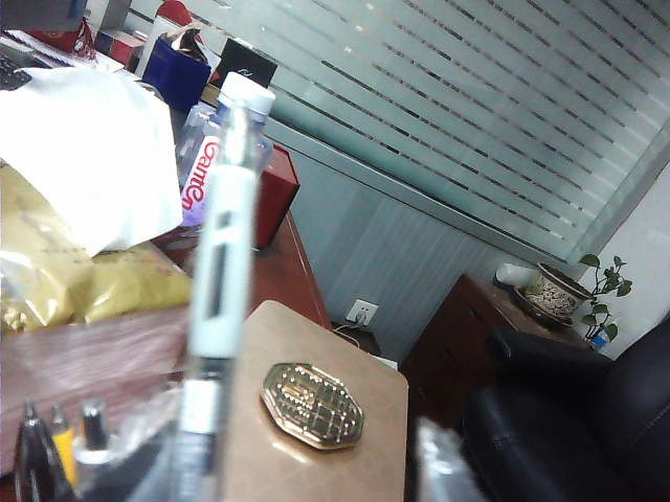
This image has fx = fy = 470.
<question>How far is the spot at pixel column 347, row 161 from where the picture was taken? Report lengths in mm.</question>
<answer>1243 mm.</answer>
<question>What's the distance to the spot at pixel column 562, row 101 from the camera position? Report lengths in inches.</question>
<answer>51.5 in.</answer>
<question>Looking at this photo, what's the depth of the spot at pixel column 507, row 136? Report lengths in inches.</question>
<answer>52.2 in.</answer>
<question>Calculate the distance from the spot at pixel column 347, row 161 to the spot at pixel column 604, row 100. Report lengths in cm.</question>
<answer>74.9 cm.</answer>
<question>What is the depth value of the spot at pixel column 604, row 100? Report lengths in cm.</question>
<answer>133.1 cm.</answer>
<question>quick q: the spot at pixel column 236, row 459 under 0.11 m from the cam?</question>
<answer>No.</answer>
